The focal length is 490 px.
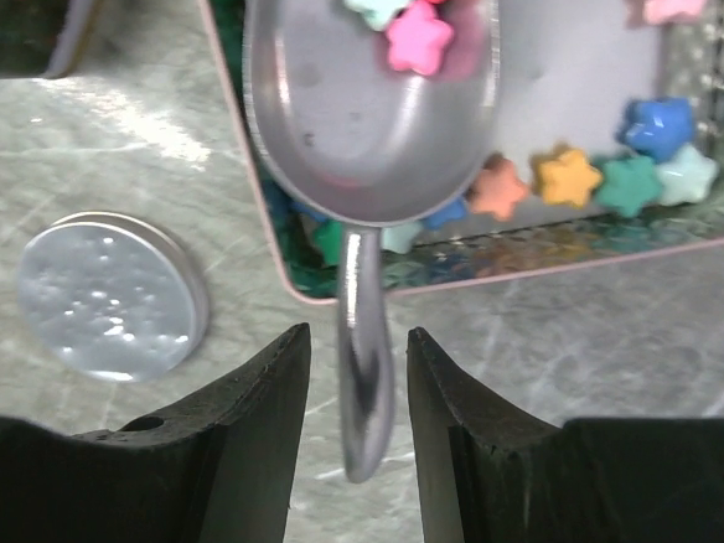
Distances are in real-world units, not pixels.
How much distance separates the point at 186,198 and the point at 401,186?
0.11 meters

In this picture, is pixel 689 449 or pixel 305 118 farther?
pixel 305 118

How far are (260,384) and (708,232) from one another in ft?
0.60

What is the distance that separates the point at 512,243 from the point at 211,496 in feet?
0.53

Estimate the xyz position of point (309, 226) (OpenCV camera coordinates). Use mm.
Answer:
(-20, -17, 187)

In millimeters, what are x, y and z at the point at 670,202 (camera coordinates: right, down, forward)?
(125, -28, 193)

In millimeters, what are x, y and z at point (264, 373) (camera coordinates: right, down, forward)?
(-21, 22, 104)

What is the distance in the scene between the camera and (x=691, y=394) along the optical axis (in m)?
0.24

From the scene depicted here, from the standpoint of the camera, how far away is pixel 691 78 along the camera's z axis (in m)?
0.18

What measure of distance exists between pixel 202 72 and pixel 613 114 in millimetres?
164

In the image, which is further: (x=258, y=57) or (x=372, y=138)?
(x=372, y=138)

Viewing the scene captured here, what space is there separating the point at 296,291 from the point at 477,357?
11.2cm

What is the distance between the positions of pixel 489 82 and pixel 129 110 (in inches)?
5.74

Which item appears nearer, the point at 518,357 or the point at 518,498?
the point at 518,498

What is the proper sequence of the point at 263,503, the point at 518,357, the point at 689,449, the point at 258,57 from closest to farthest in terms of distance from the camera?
the point at 689,449, the point at 263,503, the point at 258,57, the point at 518,357

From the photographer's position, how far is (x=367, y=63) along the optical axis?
15.8 centimetres

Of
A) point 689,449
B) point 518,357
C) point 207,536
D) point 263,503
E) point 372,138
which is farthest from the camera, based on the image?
point 518,357

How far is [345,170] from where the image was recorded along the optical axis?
0.516 feet

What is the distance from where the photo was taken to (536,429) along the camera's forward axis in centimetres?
7.2

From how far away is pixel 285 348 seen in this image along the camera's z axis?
0.12 meters

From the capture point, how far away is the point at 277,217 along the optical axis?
0.17m

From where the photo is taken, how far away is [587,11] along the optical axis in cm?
17.7

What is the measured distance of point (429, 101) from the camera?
16.3 cm
